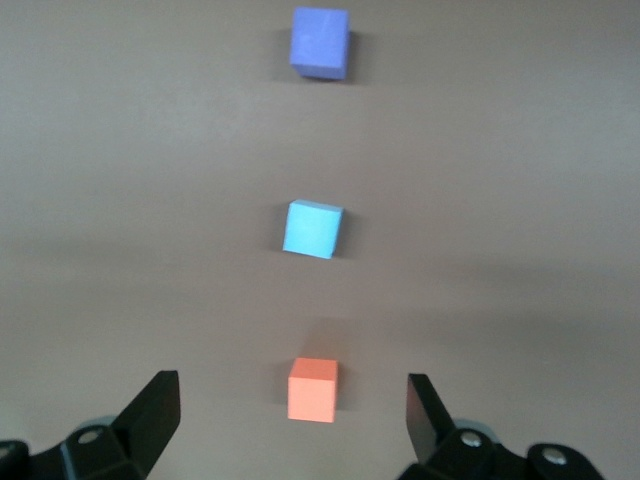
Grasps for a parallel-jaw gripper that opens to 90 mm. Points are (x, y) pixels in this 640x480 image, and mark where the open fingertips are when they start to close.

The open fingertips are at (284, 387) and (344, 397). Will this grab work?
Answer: Yes

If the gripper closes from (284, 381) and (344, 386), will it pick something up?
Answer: Yes

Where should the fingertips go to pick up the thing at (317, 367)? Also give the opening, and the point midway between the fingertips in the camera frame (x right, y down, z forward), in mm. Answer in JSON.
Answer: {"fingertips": [[286, 385], [342, 390]], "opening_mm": 81, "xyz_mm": [-12, 209, 551]}

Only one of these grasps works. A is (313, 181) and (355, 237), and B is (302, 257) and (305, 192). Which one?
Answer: B

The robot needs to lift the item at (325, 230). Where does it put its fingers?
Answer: [[283, 220], [345, 234]]

